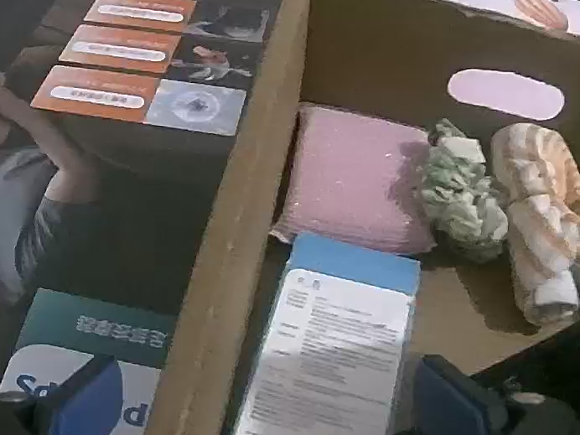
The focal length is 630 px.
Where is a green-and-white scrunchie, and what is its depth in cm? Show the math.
Pixel: (459, 194)
Endpoints: (432, 129), (481, 263)
Span in pixels = sqrt((481 - 432)^2 + (263 - 129)^2) = 143 px
Actual span ≈ 8.1 cm
Distance from the camera = focal length * actual span / span in pixels = 630 * 8.1 / 143 = 35.7 cm
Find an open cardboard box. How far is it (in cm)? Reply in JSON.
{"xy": [237, 186], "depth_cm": 23.4}
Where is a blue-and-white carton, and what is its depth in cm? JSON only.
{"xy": [329, 354], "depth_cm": 29.5}
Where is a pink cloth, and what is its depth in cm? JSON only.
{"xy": [359, 186], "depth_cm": 35.0}
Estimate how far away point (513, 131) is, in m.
0.372
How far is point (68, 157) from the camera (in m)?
0.446
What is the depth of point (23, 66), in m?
0.508
